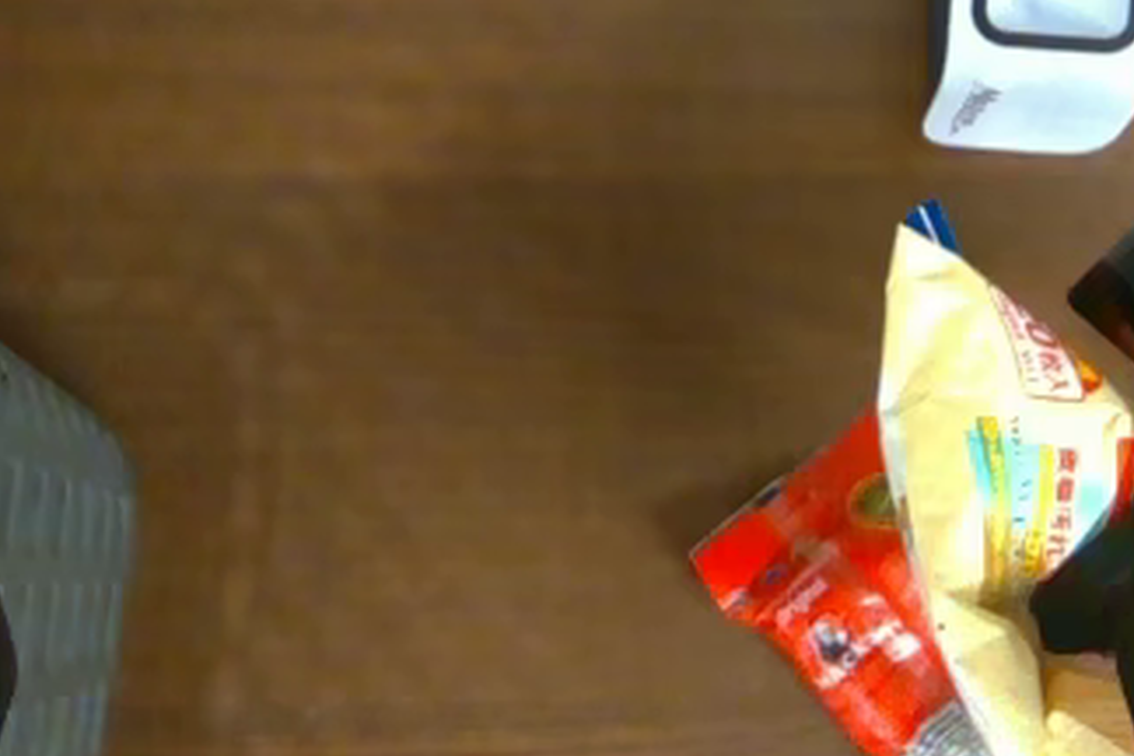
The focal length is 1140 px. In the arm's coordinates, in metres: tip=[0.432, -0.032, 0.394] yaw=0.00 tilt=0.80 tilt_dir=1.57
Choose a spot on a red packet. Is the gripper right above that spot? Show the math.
Red packet: at (806, 575)
Going straight down, the gripper lands at: (572, 619)
Gap right in the picture ≈ 0.094 m
Gap up in the picture ≈ 0.017 m
Picture right, in the arm's axes = (cos(yaw), sin(yaw)) = (cos(0.00), sin(0.00)) = (1.000, 0.000)
Picture up, in the arm's axes = (-sin(yaw), cos(yaw)) = (0.000, 1.000)
Move = gap right × picture right + gap up × picture up = 0.094 × (1.000, 0.000) + 0.017 × (0.000, 1.000) = (0.094, 0.017) m
Target = tip + move = (0.432, -0.032) + (0.094, 0.017) = (0.526, -0.015) m
Length of the move = √(0.094² + 0.017²) = 0.096 m
Lined up (within 0.02 m)? 0.096 ≥ 0.02, so no
